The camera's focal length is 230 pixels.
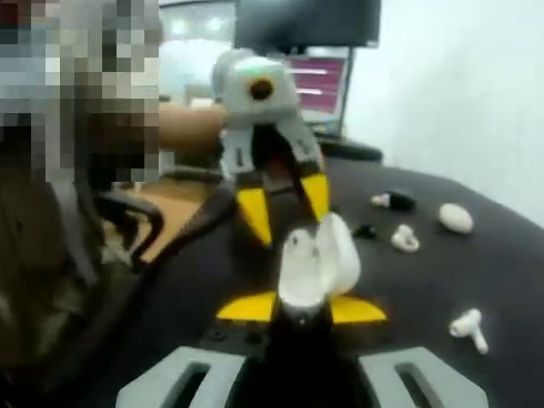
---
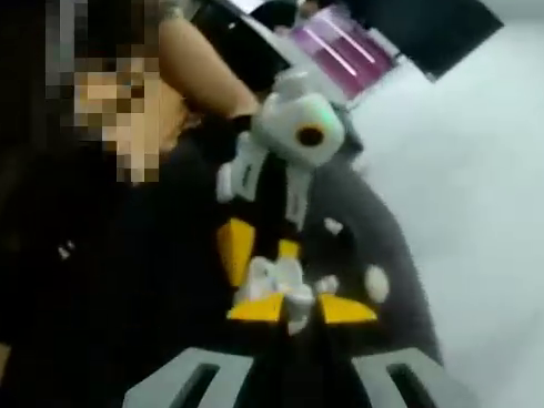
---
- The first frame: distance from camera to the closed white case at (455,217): 23.8 centimeters
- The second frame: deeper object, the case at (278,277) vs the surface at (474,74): The surface at (474,74)
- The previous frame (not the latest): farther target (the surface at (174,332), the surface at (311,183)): The surface at (311,183)
